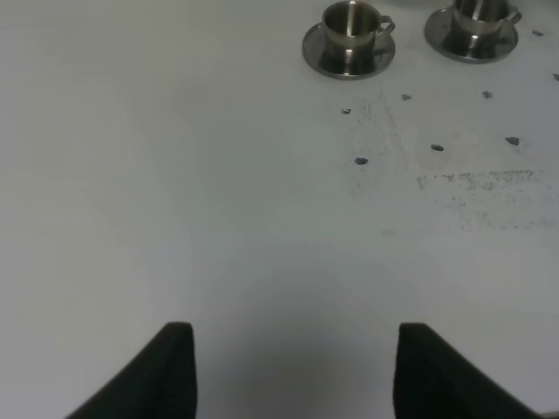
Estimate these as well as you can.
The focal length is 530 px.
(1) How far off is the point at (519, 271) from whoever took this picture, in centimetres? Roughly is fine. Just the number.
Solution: 40
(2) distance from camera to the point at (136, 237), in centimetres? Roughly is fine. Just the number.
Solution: 42
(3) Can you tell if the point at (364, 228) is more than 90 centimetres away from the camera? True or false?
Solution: False
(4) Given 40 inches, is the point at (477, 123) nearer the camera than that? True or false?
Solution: True
